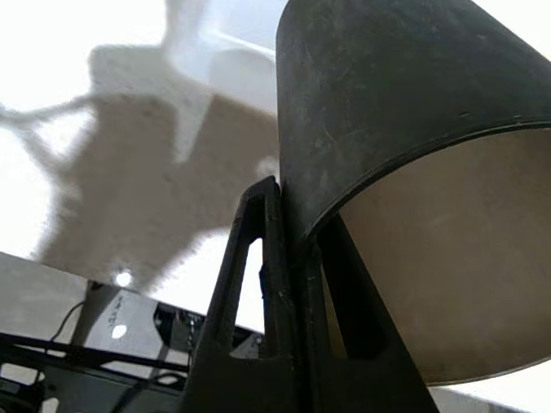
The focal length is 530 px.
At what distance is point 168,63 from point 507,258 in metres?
0.184

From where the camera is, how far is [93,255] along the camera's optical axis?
11.86 inches

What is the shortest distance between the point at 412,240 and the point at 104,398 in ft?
1.167

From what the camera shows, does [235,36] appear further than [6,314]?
No

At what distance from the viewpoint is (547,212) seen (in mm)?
152

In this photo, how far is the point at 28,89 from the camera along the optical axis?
10.28 inches

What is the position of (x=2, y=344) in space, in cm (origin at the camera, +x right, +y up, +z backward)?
(-22.4, -11.3, -41.8)

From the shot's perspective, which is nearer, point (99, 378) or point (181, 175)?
point (181, 175)

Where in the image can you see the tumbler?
(412, 85)

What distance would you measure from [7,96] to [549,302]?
0.252 m

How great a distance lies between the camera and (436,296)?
166 millimetres

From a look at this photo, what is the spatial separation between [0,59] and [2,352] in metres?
0.263

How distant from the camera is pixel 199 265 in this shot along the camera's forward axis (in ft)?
1.021

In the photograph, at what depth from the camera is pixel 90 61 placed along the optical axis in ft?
0.853

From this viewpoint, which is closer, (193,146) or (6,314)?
(193,146)

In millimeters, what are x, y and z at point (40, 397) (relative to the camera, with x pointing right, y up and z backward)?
(-196, -159, -426)

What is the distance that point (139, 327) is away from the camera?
105.0 cm

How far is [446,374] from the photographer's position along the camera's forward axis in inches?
6.11
